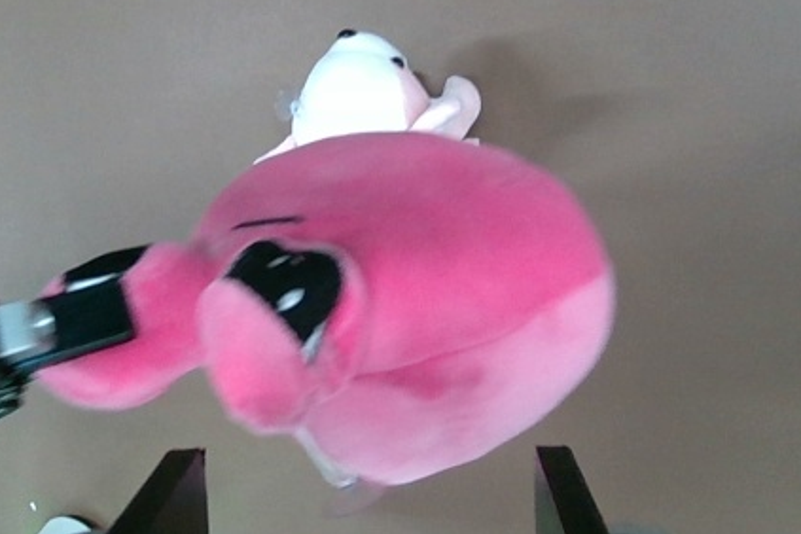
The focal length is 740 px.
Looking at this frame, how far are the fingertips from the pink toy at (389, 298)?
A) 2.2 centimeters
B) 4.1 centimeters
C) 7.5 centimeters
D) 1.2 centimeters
C
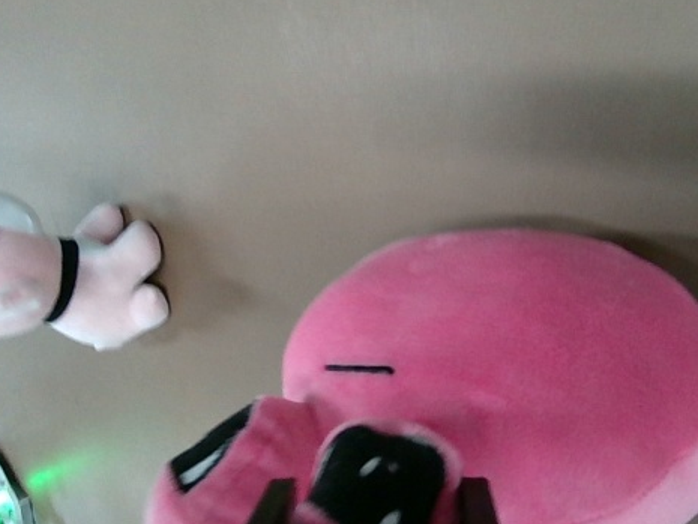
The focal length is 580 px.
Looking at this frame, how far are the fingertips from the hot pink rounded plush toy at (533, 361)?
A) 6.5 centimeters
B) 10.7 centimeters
A
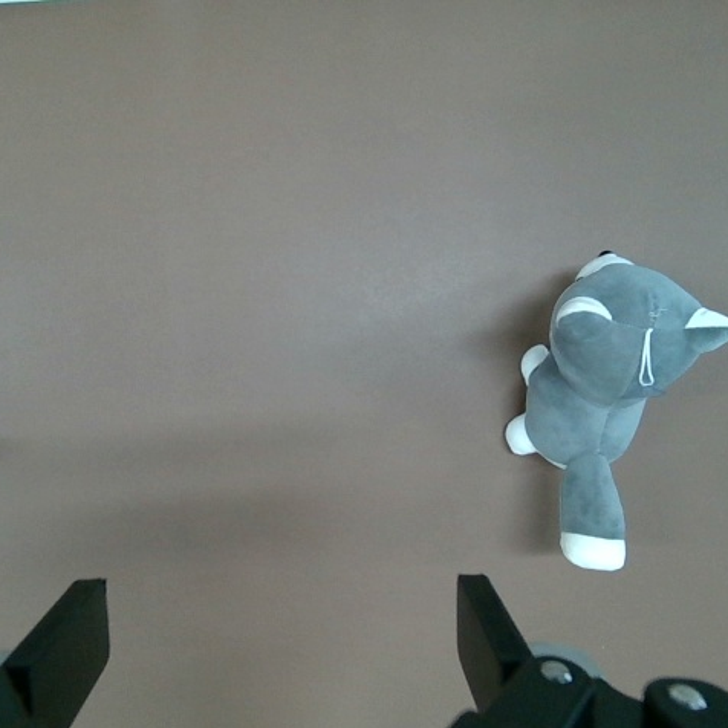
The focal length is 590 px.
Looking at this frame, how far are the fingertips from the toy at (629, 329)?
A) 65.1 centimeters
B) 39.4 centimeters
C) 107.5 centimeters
B
